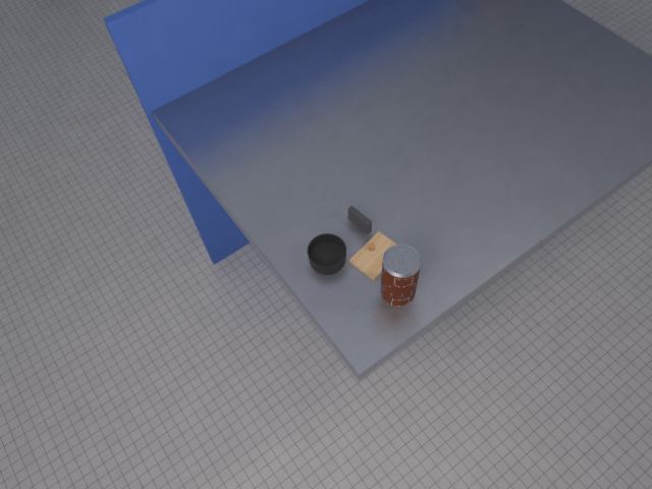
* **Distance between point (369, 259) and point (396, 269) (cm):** 14.9 cm
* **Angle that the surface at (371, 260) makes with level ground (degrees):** 0 deg
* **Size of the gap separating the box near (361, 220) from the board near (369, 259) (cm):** 1.3 cm
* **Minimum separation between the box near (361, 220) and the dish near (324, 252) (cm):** 5.7 cm
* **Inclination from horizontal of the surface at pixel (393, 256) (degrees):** 0 deg
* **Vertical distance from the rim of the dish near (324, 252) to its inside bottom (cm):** 2.8 cm
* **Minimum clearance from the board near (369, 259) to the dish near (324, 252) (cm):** 0.7 cm
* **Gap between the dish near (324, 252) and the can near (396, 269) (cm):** 8.2 cm
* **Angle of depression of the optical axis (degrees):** 58 deg
